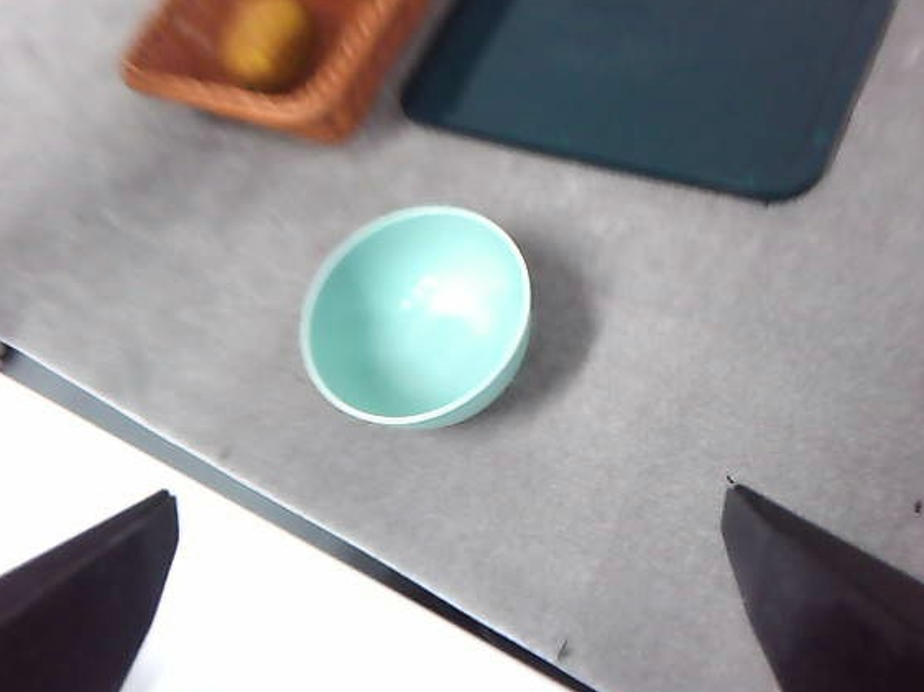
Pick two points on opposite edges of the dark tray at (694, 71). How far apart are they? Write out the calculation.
Physical span ≈ 26.7 cm
Edge pixels: (454, 8), (856, 93)
Span in pixels = √((856 - 454)² + (93 - 8)²) = 411 px
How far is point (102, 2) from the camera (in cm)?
68.1
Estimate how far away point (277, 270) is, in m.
0.478
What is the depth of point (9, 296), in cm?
54.8
